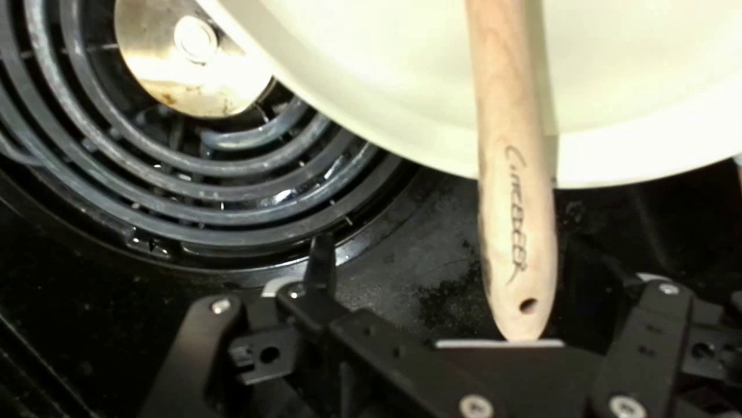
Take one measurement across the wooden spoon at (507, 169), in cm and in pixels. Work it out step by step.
Real size: about 2.2 cm
Edge pixels: (479, 171), (552, 166)
Apparent size = sqrt((552 - 479)^2 + (171 - 166)^2) = 73 px
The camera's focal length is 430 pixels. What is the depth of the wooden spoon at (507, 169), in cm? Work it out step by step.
Depth = focal length * real size / apparent size = 430 * 2.2 / 73 = 13.0 cm
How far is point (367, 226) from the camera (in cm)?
21.3
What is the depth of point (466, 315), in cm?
24.7
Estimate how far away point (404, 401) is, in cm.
7.4
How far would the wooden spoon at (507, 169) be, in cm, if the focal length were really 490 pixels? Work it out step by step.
Depth = focal length * real size / apparent size = 490 * 2.2 / 73 = 14.8 cm
